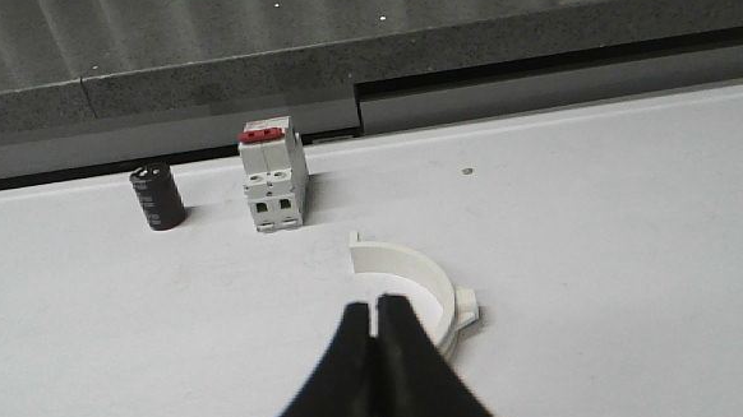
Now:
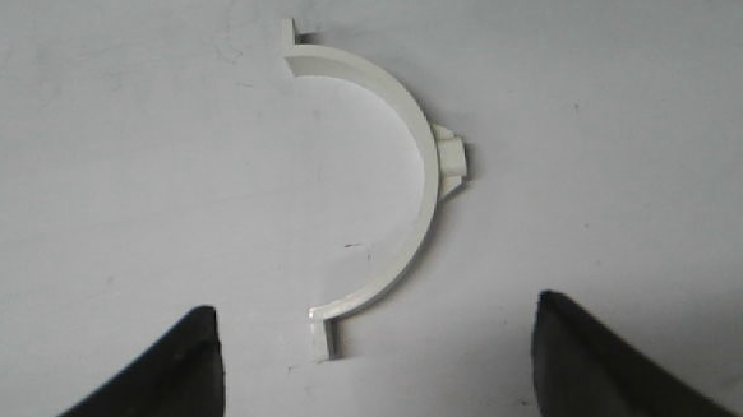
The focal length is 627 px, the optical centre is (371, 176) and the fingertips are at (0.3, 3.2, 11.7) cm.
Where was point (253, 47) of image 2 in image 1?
[328, 260]
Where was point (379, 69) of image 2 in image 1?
[417, 252]
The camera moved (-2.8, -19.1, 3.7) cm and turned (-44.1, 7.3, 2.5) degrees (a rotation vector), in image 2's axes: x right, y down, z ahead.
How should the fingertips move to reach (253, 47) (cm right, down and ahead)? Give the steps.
In image 1: (328, 260)
Lens distortion: small
Corrected for the turn = (328, 260) rotated by (44.1, -7.3, -2.5) degrees = (214, -287)
Parallax in y = -287 - 47 = -334 px
Pixels from centre = -287 - 176 = -463 px
Depth = (focal length * move down - pixels from centre * move ahead) / parallax = (627 * (-19.1) - (-463) * 3.7) / (-334) = (-11975.7 - (-1713.1)) / (-334) = -10262.6 / (-334) = 30.7 cm
Right of the camera = (x - centre x) * depth / focal length = (253 - 371) * 30.7 / 627 = -5.8 cm
Down from the camera = (y - centre y) * depth / focal length = (47 - 176) * 30.7 / 627 = -6.3 cm
From the fingertips = (right, down, depth) - fingertips = (-5.8, -6.3, 30.7) - (0.3, 3.2, 11.7) = (-6.1, -9.5, 19.0) cm
If I closed now, would that point be between the fingertips? no
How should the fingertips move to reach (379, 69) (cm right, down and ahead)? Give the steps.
In image 1: (417, 252)
Lens distortion: small
Corrected for the turn = (417, 252) rotated by (44.1, -7.3, -2.5) degrees = (325, -301)
Parallax in y = -301 - 69 = -370 px
Pixels from centre = -301 - 176 = -477 px
Depth = (focal length * move down - pixels from centre * move ahead) / parallax = (627 * (-19.1) - (-477) * 3.7) / (-370) = (-11975.7 - (-1764.9)) / (-370) = -10210.8 / (-370) = 27.6 cm
Right of the camera = (x - centre x) * depth / focal length = (379 - 371) * 27.6 / 627 = 0.4 cm
Down from the camera = (y - centre y) * depth / focal length = (69 - 176) * 27.6 / 627 = -4.7 cm
From the fingertips = (right, down, depth) - fingertips = (0.4, -4.7, 27.6) - (0.3, 3.2, 11.7) = (0.1, -7.9, 15.9) cm
If I closed now, would that point be between the fingertips? no
